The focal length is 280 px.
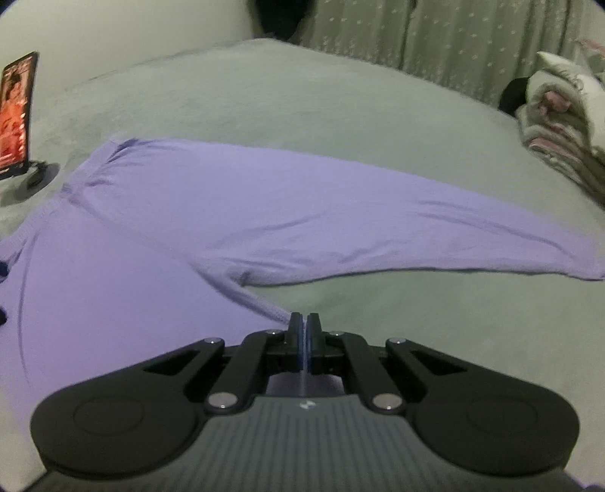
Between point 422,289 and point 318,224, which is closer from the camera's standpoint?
point 422,289

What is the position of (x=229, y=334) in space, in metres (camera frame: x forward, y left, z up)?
(0.152, 0.043, -0.046)

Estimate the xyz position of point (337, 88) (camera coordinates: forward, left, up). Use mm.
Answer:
(578, -77, 382)

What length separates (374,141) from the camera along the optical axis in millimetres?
369

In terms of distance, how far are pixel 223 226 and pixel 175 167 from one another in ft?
0.379

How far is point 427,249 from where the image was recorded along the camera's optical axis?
0.224m

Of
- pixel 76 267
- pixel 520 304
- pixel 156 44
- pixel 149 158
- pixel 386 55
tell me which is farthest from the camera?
pixel 386 55

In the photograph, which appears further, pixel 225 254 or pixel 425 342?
pixel 225 254

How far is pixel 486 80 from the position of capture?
146.7 cm

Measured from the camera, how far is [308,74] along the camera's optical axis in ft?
2.200

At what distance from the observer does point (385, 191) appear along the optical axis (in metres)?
0.278

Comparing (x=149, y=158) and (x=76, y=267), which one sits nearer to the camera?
(x=76, y=267)

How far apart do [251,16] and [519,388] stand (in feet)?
8.809

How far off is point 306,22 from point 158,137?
2.357 metres

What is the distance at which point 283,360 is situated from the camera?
8.8 centimetres

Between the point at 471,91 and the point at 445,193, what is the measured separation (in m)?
2.042

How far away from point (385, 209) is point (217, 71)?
26.84 inches

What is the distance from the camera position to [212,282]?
177 millimetres

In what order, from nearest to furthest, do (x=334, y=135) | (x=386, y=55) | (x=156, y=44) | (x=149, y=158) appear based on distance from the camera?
(x=149, y=158) → (x=334, y=135) → (x=156, y=44) → (x=386, y=55)

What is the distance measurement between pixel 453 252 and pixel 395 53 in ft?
7.335

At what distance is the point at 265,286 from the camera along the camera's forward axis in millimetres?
183

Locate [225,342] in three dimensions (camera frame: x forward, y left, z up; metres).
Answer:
(0.148, 0.044, -0.050)

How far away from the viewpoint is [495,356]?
0.156 metres
